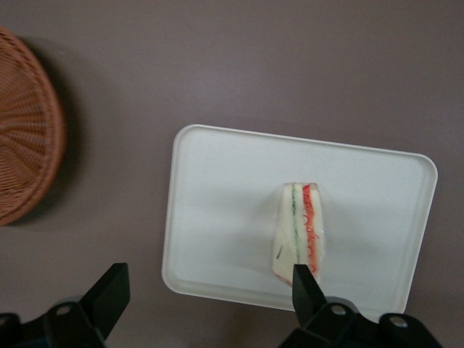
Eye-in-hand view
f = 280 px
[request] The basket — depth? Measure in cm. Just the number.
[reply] 41.8
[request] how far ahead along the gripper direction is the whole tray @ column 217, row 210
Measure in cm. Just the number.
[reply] 26.3
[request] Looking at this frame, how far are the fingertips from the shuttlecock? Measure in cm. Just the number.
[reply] Not in this picture
